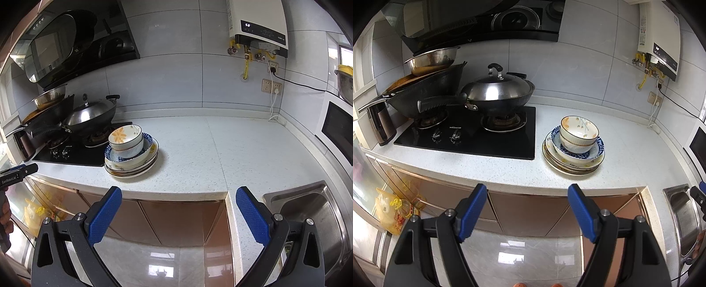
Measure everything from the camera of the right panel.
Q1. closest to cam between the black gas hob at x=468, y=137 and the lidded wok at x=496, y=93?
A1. the lidded wok

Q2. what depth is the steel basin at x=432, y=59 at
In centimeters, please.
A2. approximately 34 centimeters

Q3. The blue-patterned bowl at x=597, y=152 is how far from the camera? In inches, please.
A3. approximately 14 inches

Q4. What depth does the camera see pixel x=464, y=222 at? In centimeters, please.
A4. approximately 7 centimeters

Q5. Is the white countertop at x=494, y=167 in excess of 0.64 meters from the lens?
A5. no

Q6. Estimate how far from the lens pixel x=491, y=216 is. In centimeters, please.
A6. approximately 58 centimeters

